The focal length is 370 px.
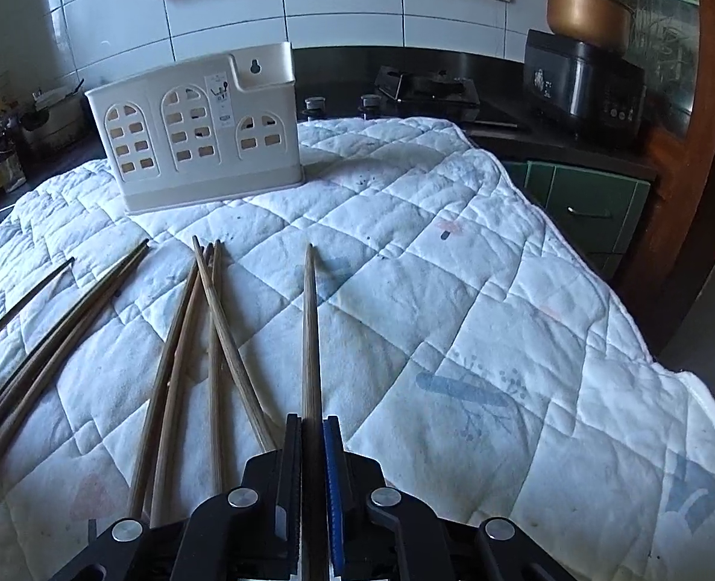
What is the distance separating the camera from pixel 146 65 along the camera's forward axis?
0.823 meters

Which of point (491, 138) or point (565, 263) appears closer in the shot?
point (565, 263)

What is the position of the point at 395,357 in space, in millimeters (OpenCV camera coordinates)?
(20, 35, 195)

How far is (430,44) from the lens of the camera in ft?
3.008

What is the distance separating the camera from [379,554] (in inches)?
2.34

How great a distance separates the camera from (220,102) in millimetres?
279

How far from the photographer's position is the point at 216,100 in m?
0.277

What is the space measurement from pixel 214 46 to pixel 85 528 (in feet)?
3.696

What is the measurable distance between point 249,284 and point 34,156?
991 millimetres

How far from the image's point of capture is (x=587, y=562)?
0.104 m

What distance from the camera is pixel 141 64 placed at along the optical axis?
81.4 centimetres

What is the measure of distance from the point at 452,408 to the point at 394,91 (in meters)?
0.779

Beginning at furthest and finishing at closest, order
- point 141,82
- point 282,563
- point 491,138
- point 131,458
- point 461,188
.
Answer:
point 491,138, point 461,188, point 141,82, point 131,458, point 282,563

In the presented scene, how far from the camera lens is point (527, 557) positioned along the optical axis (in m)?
0.051

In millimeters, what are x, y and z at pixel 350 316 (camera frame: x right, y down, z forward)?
(-4, 15, 219)

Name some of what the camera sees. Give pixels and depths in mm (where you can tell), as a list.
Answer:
- holder (193, 134): 292 mm
- stove (429, 86): 744 mm
- black cooker (585, 81)

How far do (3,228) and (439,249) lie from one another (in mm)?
551
